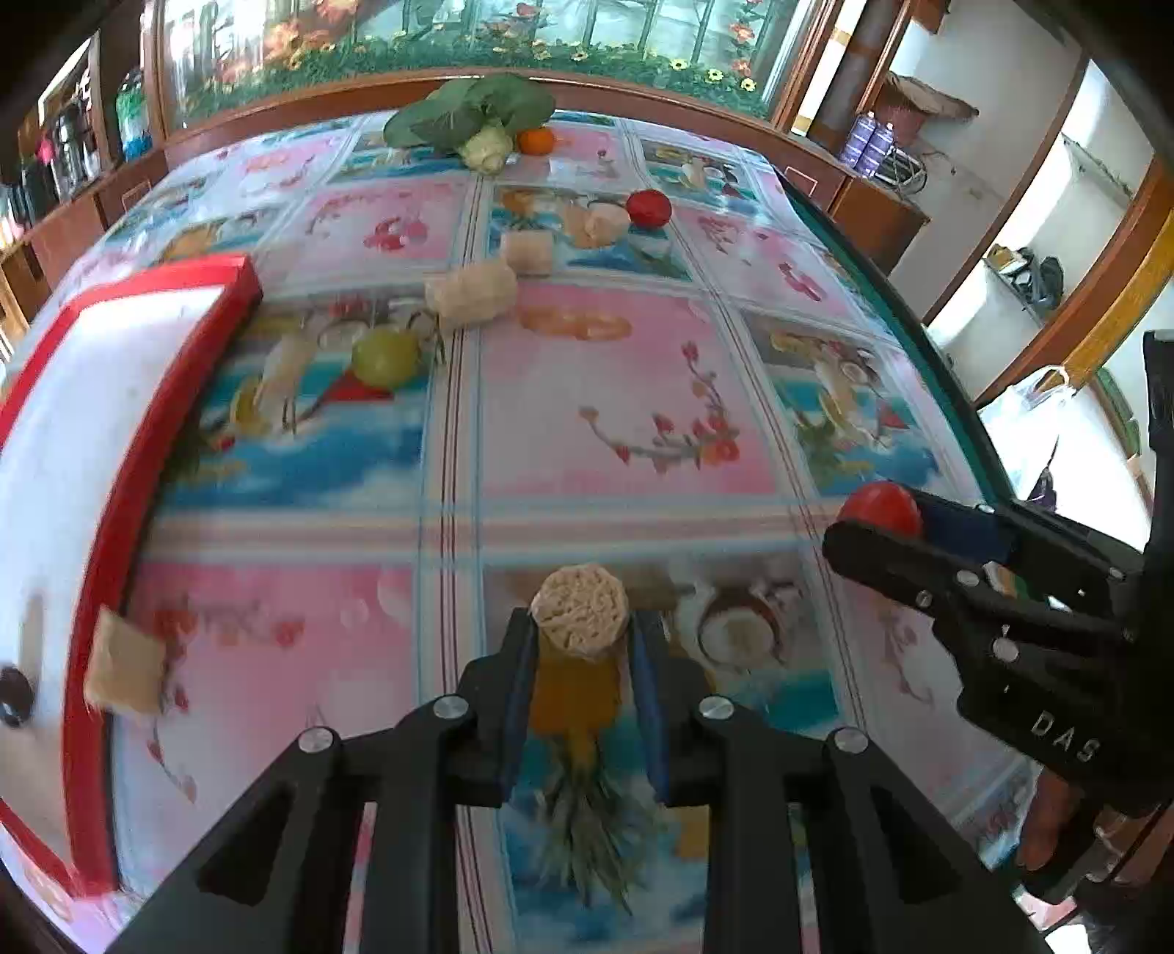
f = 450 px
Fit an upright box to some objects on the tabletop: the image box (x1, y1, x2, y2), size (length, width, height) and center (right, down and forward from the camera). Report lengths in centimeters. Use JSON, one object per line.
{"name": "green lime", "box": [351, 327, 421, 390], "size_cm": [2.7, 1.8, 2.0], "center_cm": [-7.7, -4.4, 16.0]}

